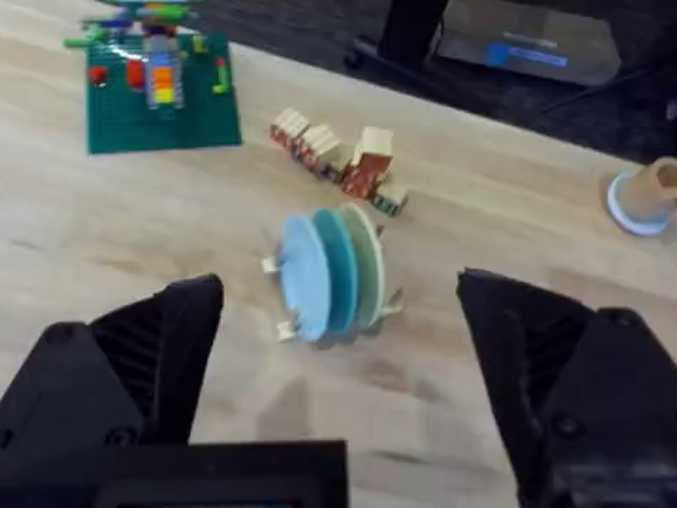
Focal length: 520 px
Looking at this photo, what's the depth of the paler plate located at (371, 261)? Answer: About 17.2 inches from the camera.
Tell me how far into the scene the spot at pixel (107, 239) sits, measured from the camera. Answer: 20.1 inches, roughly.
distance camera the darker teal plate located at (339, 265) Answer: Looks like 16.6 inches.
How far does the light blue plate located at (301, 275) lie from the point of view of this shot? Answer: It's 18.0 inches away.
Please report the distance between the lens and the spot at pixel (550, 151). Answer: Its depth is about 25.3 inches.
